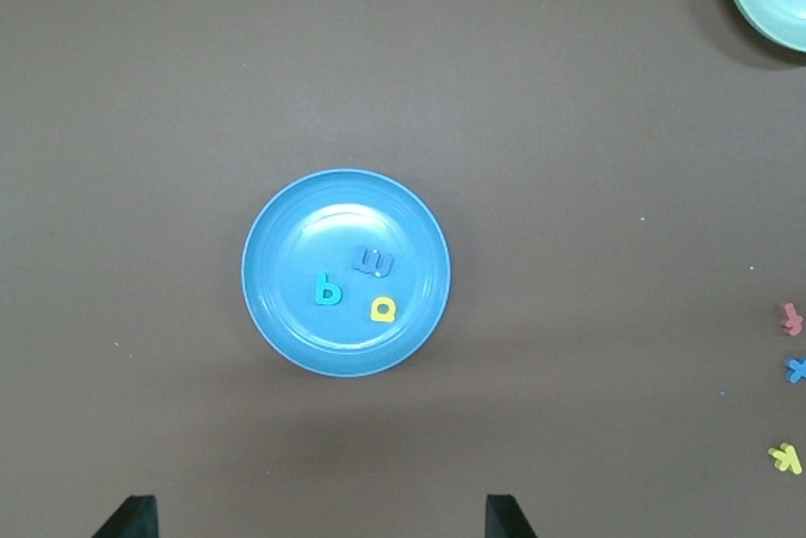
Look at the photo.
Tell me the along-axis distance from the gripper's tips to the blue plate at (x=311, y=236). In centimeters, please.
The blue plate at (x=311, y=236): 38.7 cm.
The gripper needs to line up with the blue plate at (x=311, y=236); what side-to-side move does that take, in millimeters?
36 mm to the left, roughly.
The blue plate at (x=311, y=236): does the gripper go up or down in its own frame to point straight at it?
It's up.
